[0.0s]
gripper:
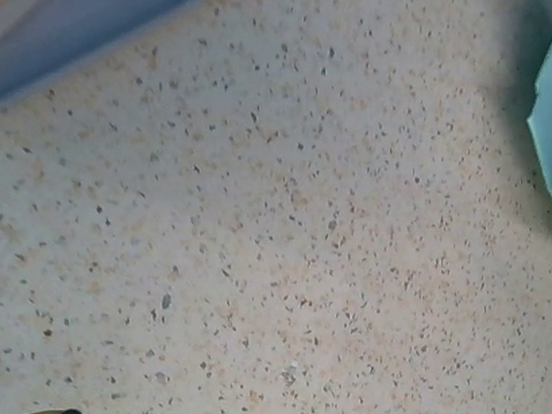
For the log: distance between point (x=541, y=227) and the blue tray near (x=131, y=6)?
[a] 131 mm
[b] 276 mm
[b] 276 mm
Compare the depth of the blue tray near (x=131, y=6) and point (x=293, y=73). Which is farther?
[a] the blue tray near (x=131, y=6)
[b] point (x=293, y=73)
[b] point (x=293, y=73)
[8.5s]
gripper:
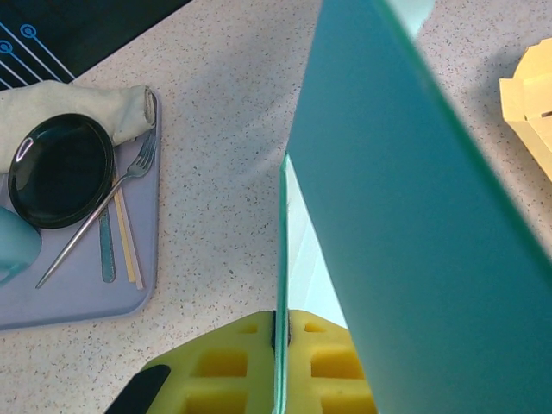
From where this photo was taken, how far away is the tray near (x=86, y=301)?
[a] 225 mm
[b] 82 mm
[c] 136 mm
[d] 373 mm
[d] 373 mm
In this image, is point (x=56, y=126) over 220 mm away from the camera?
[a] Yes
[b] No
[a] Yes
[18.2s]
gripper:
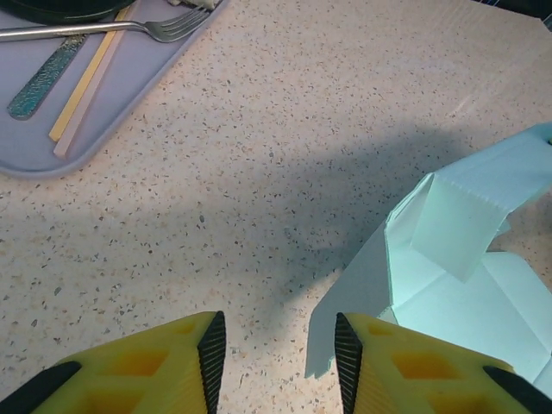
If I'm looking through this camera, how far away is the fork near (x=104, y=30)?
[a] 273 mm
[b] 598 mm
[a] 273 mm
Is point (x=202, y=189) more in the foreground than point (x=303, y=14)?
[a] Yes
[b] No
[a] Yes
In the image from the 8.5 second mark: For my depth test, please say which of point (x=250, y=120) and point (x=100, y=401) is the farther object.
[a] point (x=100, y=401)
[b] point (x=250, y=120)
[b] point (x=250, y=120)
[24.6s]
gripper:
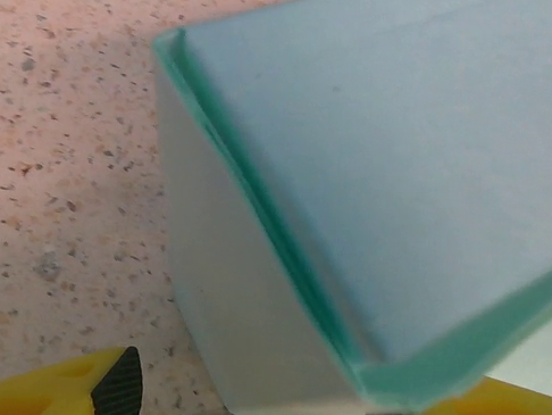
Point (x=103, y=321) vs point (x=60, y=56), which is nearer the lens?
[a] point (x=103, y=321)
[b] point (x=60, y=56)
[a] point (x=103, y=321)
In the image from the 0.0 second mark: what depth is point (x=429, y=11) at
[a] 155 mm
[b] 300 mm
[b] 300 mm
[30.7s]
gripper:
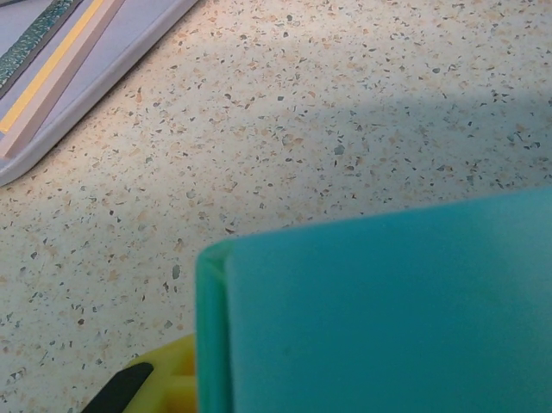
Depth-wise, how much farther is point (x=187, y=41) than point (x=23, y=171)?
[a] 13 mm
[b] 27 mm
[b] 27 mm
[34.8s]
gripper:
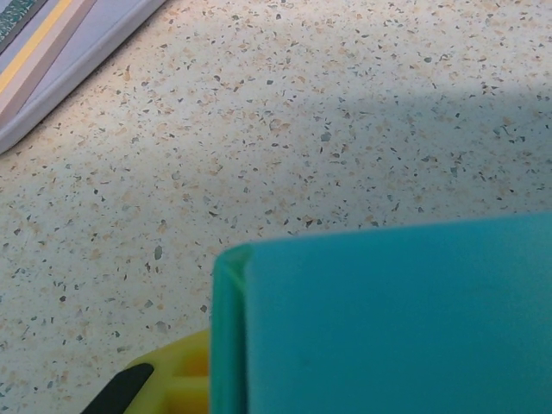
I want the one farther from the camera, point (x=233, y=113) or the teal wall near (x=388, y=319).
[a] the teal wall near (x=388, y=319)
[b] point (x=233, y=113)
[b] point (x=233, y=113)
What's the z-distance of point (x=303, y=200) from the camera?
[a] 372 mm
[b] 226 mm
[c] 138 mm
[c] 138 mm
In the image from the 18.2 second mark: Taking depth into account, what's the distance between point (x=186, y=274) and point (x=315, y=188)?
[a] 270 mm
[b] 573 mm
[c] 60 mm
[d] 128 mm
[d] 128 mm
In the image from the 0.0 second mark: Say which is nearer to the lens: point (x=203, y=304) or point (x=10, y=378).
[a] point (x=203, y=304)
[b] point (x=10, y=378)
[b] point (x=10, y=378)
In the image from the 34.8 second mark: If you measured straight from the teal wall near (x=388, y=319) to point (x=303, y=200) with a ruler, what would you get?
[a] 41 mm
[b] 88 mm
[b] 88 mm
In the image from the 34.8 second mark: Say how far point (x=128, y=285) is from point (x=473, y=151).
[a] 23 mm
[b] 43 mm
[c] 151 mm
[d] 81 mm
[c] 151 mm
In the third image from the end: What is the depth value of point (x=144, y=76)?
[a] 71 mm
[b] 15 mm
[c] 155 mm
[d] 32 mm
[c] 155 mm
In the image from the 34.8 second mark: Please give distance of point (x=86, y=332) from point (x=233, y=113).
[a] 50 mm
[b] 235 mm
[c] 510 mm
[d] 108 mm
[d] 108 mm
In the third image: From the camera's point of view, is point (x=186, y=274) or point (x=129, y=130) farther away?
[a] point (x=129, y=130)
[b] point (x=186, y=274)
[a] point (x=129, y=130)
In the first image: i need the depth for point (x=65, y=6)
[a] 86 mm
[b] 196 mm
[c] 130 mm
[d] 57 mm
[b] 196 mm
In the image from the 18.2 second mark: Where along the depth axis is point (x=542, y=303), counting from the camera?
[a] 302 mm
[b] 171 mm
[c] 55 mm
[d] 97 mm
[a] 302 mm
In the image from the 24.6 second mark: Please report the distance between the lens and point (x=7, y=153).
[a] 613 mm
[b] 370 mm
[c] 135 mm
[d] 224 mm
[c] 135 mm
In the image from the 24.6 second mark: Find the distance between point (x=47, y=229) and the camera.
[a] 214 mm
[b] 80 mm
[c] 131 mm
[c] 131 mm
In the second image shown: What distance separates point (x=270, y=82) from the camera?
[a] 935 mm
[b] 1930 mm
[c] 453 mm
[c] 453 mm
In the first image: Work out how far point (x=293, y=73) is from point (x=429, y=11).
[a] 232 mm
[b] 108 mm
[b] 108 mm
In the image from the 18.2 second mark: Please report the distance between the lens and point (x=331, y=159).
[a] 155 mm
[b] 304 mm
[b] 304 mm
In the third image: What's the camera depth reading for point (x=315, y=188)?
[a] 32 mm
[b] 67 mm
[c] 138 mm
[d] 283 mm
[d] 283 mm
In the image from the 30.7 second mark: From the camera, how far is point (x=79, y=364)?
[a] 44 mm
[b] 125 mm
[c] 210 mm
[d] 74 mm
[b] 125 mm
